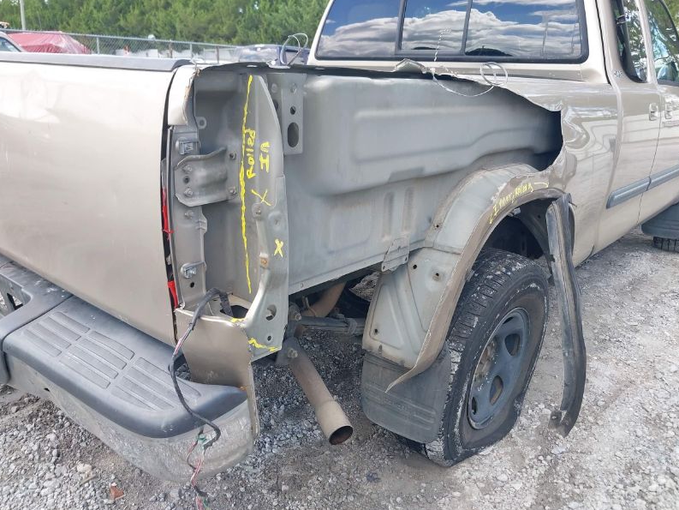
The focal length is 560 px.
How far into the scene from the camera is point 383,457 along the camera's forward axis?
2617mm

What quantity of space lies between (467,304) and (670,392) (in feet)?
5.56

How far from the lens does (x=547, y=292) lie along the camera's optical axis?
9.02 feet

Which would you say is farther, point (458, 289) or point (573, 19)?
point (573, 19)

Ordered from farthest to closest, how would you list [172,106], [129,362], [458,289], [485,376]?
[485,376] > [458,289] > [129,362] > [172,106]

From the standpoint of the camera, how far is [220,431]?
1591 millimetres

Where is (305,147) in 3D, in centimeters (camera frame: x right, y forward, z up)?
(-10, 162, 31)

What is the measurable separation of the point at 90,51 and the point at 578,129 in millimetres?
19053

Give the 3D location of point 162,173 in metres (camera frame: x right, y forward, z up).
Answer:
(-0.46, 1.47, 0.21)

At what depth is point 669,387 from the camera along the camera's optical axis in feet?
10.7

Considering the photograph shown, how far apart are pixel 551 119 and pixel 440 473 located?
1760 millimetres

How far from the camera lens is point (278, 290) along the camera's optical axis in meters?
1.60

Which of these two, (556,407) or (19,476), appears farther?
(556,407)

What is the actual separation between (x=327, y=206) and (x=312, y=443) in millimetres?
1406

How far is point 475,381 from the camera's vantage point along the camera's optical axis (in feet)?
8.34

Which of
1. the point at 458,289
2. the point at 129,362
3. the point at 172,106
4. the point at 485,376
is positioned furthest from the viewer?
the point at 485,376

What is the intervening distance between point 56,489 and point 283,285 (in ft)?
4.95

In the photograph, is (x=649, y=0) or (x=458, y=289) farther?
(x=649, y=0)

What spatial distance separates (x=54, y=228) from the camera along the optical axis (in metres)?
1.93

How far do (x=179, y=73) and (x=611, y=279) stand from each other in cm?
446

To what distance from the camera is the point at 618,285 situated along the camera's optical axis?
4779 millimetres

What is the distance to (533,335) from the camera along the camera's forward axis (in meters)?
2.78

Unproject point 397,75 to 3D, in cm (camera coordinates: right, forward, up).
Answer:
(20, 192, 61)
